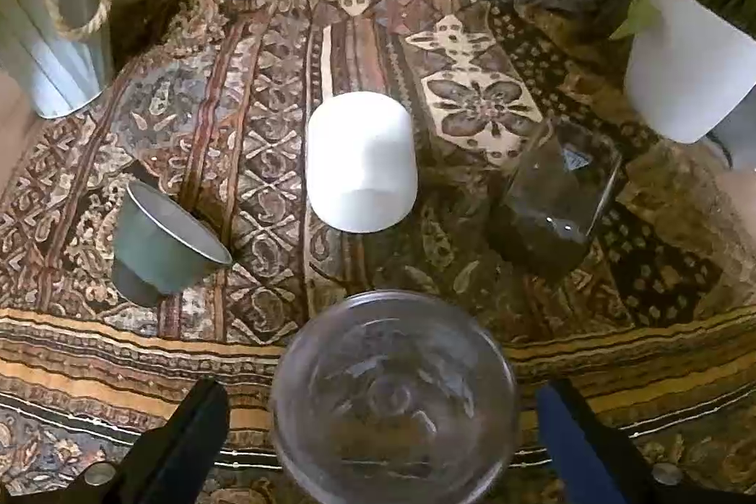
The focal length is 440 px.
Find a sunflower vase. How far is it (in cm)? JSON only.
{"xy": [61, 75], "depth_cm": 29.4}
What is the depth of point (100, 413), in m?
0.202
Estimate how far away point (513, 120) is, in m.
0.353
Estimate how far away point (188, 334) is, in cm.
23.4
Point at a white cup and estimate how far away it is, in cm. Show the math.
Location: (361, 153)
Opposite edges: (361, 92), (361, 232)
Size in pixels = 232 - 92 = 140 px
Physical size ≈ 8.4 cm
Distance from the camera = focal length * physical size / size in pixels = 440 * 8.4 / 140 = 26.4 cm
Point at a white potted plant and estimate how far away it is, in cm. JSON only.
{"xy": [718, 10], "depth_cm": 25.4}
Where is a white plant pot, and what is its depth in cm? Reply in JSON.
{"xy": [694, 65], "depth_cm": 28.8}
